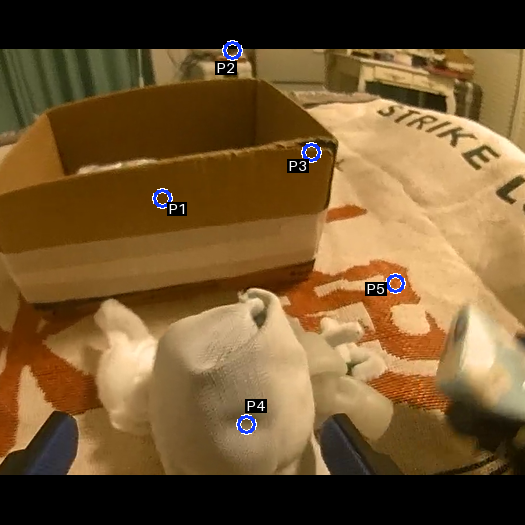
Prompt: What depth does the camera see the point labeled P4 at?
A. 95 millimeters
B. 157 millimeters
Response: A.

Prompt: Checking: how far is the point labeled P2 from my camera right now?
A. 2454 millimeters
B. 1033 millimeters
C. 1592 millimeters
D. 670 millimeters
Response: C.

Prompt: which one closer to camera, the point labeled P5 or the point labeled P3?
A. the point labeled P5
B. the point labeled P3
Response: B.

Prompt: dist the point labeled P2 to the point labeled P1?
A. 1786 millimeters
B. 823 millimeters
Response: A.

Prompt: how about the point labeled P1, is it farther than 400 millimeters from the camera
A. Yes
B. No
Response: B.

